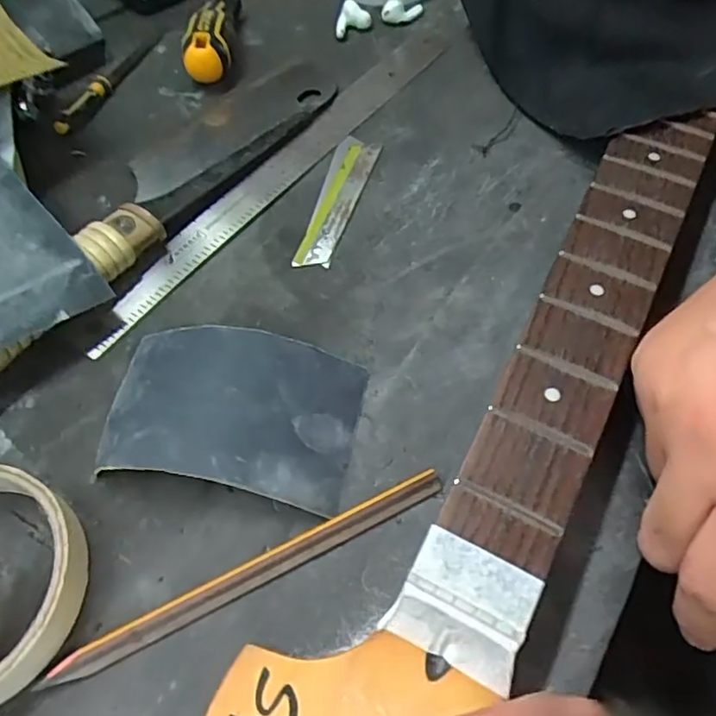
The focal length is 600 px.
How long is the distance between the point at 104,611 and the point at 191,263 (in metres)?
0.166

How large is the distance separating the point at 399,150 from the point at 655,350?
0.649 feet

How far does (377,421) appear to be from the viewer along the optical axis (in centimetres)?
26.2

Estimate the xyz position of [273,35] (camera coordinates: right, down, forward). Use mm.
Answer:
(-59, -226, 421)

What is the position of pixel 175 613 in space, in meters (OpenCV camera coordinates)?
(-0.065, 0.090, 0.212)

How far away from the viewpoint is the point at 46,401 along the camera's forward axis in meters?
0.266

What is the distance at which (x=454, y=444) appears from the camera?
25.5 cm

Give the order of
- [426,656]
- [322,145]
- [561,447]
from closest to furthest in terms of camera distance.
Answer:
[426,656]
[561,447]
[322,145]

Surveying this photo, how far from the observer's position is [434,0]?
447 mm

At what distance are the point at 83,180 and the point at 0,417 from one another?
0.502 feet

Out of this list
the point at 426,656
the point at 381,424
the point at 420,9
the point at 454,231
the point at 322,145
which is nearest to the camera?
the point at 426,656

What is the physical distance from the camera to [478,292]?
11.79 inches

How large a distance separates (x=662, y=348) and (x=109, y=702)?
0.234 metres

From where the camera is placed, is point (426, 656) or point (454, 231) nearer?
point (426, 656)

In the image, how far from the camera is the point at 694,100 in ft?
1.097

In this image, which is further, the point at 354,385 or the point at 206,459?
the point at 354,385

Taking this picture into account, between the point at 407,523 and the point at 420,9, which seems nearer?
the point at 407,523

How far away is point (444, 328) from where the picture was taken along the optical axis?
0.288 meters

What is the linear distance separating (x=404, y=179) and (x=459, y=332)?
10.8 cm

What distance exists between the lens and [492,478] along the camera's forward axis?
0.712ft

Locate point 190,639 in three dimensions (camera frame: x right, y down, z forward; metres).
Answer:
(-0.059, 0.100, 0.213)

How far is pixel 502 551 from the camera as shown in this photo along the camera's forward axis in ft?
0.664

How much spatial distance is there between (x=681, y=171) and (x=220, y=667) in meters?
0.311
